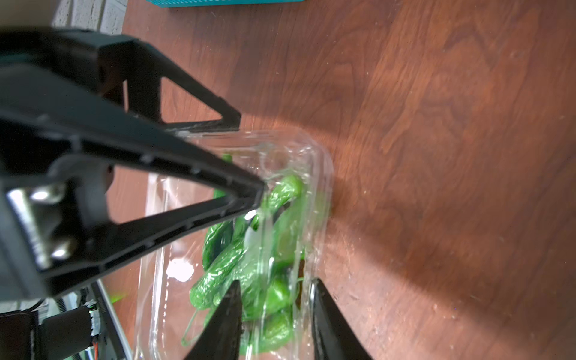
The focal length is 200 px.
the peppers at (231, 261) approach-axis distance ahead of gripper	1.8 inches
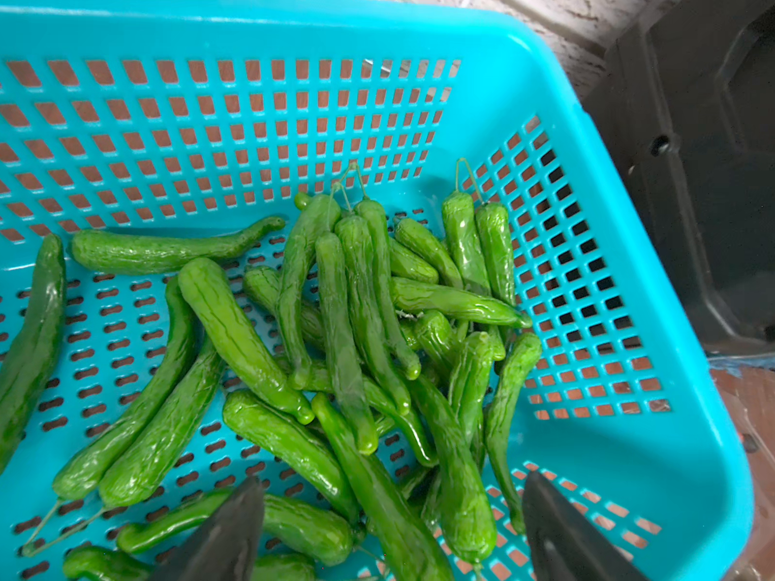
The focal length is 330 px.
the small green peppers approach-axis distance ahead of gripper	3.0 inches
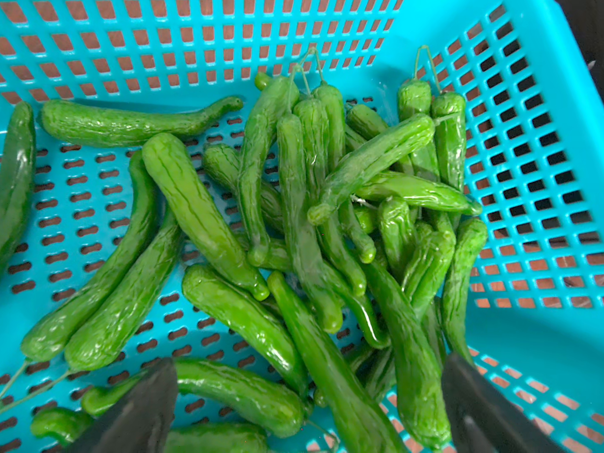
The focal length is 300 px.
the blue basket at (581, 382) approach-axis distance ahead of gripper	1.2 inches
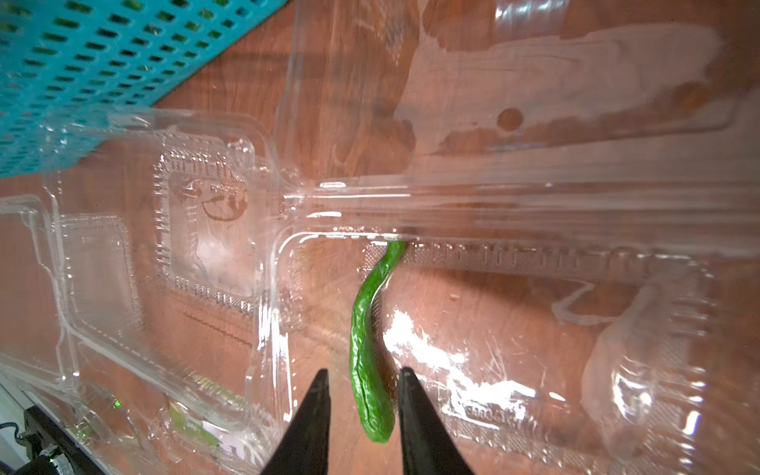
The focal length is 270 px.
the lone pepper at (362, 342) approach-axis distance ahead of gripper	1.6 inches
